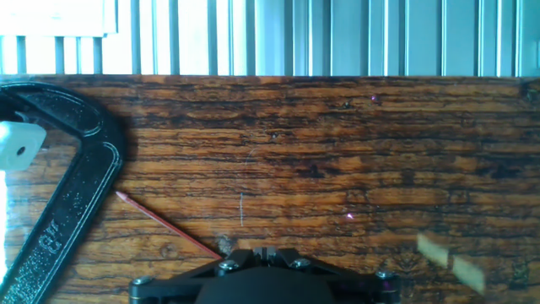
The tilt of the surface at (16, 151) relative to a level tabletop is 87°.
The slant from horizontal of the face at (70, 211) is 3°.
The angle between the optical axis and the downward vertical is 2°.
